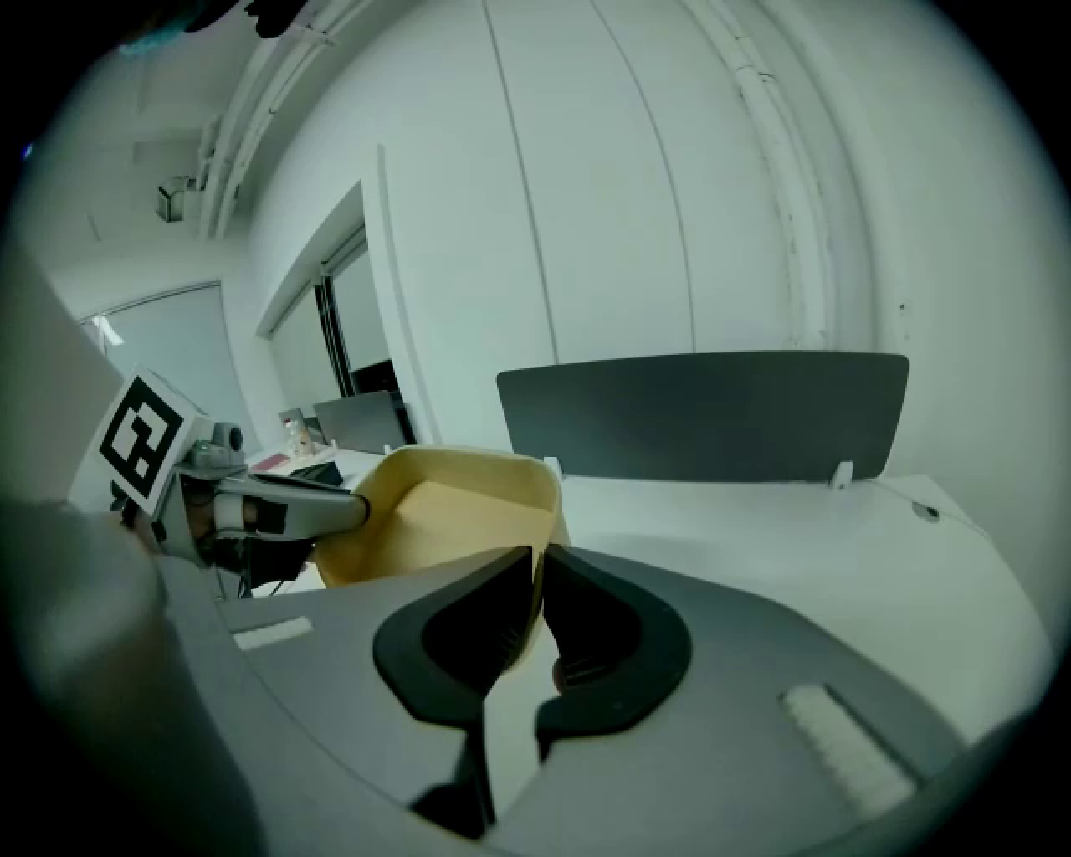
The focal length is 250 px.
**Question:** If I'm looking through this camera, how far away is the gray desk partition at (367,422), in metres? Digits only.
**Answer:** 0.84

